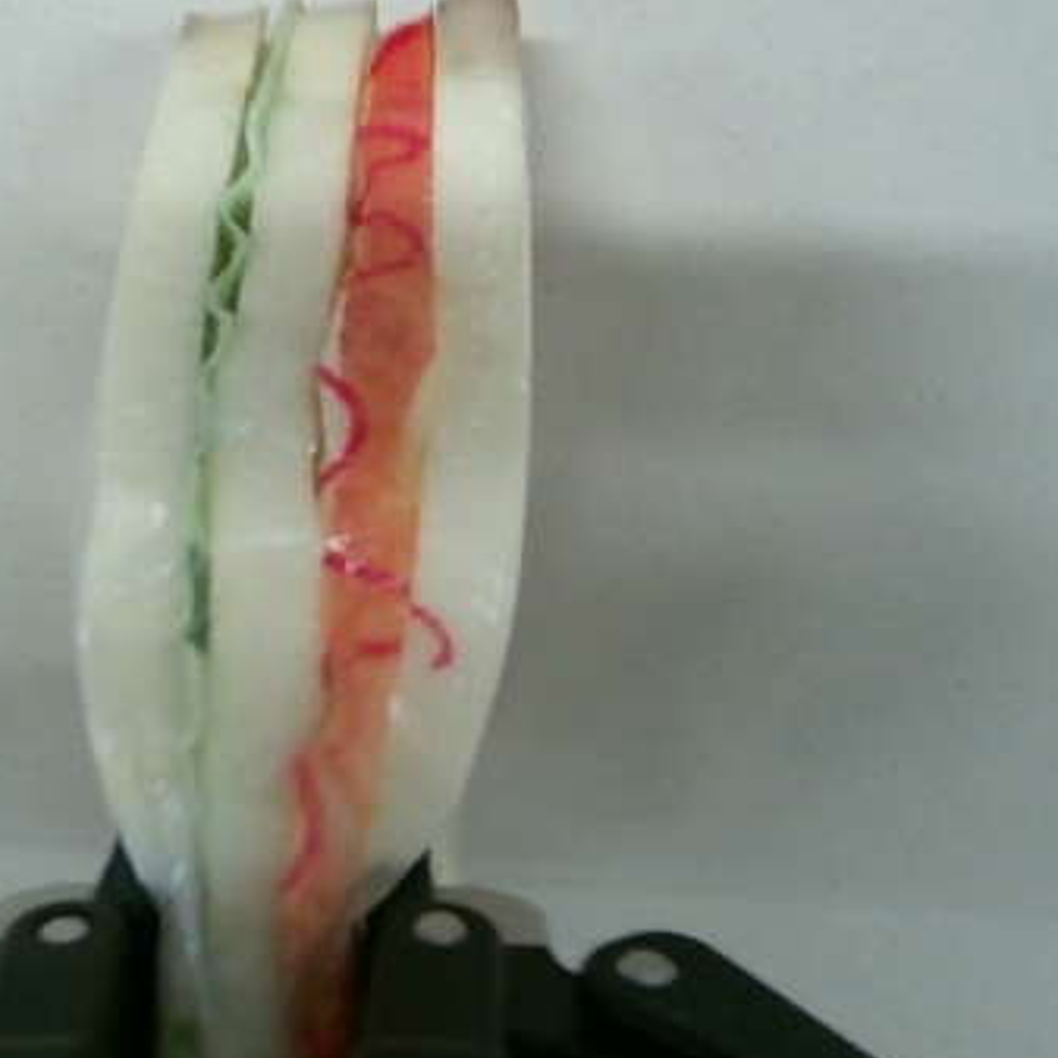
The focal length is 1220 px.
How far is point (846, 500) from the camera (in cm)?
20.3
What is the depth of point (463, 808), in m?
0.223
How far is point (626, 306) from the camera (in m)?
0.194
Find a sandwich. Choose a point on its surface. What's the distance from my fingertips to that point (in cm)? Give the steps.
Where the fingertips would meet: pixel (288, 833), depth ≈ 16.3 cm
Sandwich: pixel (309, 522), depth ≈ 12.6 cm
Forward = object depth − fingertip depth = 12.6 − 16.3 = -3.7 cm
Right of the fingertips ≈ 0.5 cm
Down from the fingertips ≈ -4.4 cm
Total distance = √(forward² + right² + down²) = √((-3.7)² + 0.5² + (-4.4)²) = 5.8 cm
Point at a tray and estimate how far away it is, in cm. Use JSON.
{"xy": [999, 616], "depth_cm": 20.9}
